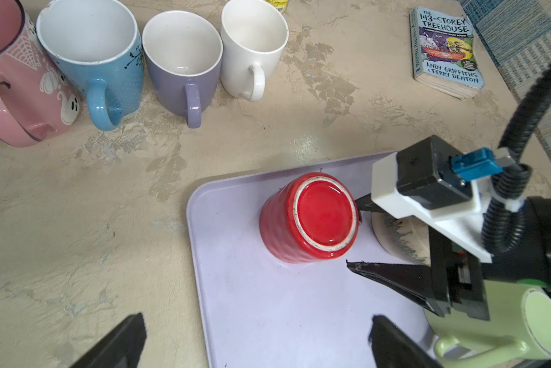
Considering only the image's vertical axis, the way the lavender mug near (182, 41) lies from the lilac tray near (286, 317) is up.
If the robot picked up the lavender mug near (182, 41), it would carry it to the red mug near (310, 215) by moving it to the right in the frame.
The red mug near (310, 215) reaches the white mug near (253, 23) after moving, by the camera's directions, 0.055 m left, 0.222 m up and 0.094 m forward.
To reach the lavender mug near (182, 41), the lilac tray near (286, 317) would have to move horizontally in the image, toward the left.
